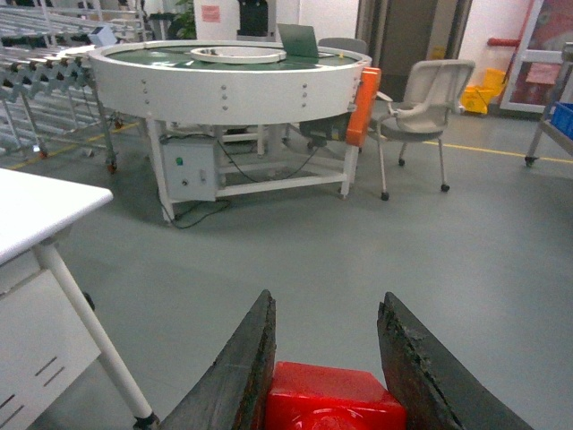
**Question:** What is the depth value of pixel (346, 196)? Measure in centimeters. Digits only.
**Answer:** 243.9

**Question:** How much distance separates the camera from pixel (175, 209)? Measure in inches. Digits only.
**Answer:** 87.3

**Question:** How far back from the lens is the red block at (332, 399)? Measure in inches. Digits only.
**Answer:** 3.0

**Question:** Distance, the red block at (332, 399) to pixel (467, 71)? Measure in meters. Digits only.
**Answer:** 2.465

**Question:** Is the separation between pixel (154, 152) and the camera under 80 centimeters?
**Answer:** nope

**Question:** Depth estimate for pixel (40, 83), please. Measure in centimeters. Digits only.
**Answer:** 203.5

